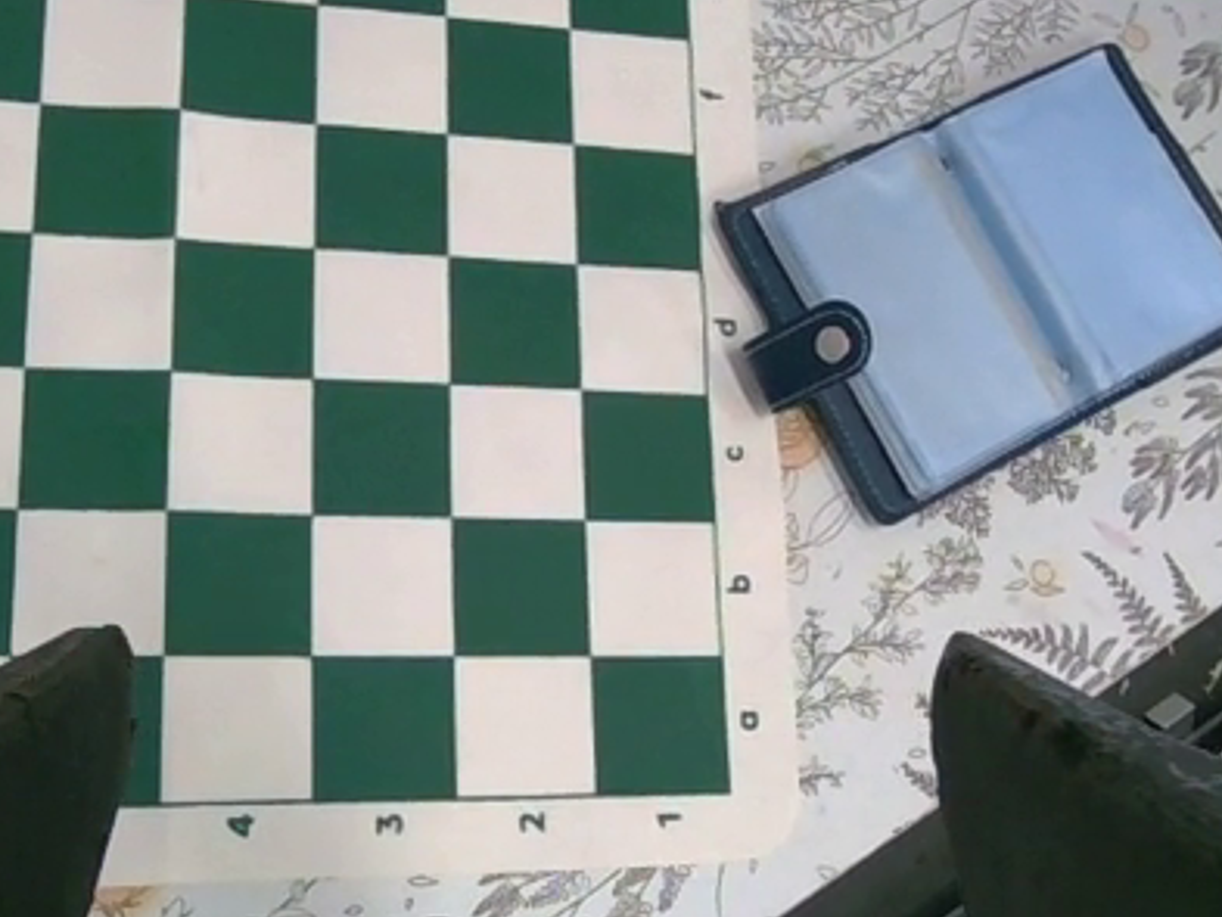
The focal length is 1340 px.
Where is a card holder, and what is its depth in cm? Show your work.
Pixel: (996, 271)
Endpoints: (902, 134), (1062, 429)
Span in pixels = √((1062 - 902)² + (429 - 134)²) = 336 px
Real span ≈ 10.0 cm
Distance from the camera = focal length · real span / span in pixels = 1340 · 10.0 / 336 = 39.9 cm
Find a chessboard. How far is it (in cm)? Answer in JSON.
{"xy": [119, 141], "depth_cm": 36.0}
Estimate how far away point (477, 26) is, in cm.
38.9
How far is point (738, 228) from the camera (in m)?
0.387
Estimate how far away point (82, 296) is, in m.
0.349
